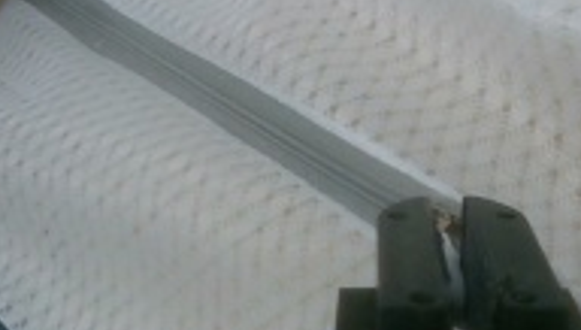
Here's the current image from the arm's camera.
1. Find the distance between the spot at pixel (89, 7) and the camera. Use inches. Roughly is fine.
about 10 inches
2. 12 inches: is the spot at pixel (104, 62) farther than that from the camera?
no
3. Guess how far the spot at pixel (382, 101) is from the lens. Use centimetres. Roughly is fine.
about 18 centimetres
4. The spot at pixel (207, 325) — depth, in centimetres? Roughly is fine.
about 18 centimetres
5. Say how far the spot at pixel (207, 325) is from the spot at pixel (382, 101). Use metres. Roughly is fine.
about 0.08 metres
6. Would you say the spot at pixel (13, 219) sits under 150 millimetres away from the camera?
no
